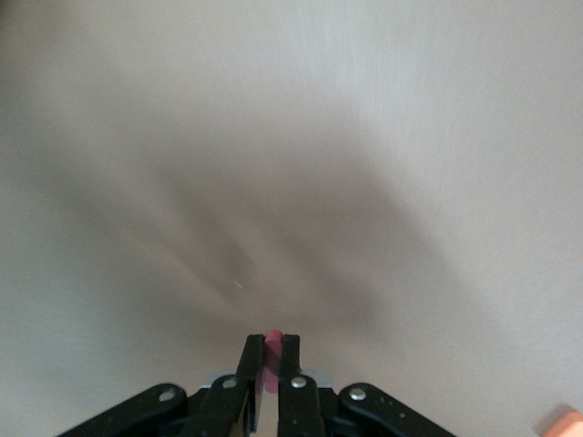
Camera distance of the spot at pixel (442, 133)? Answer in mm. Format: JSON Answer: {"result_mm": 158}
distance camera the spot at pixel (367, 244)
Answer in mm. Format: JSON Answer: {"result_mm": 175}
Which is more close to camera, the spot at pixel (365, 380) or the spot at pixel (195, 79)? Format: JSON Answer: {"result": "spot at pixel (195, 79)"}
How far away from the viewer does the spot at pixel (490, 41) sit? Answer in mm. Format: JSON Answer: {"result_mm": 146}
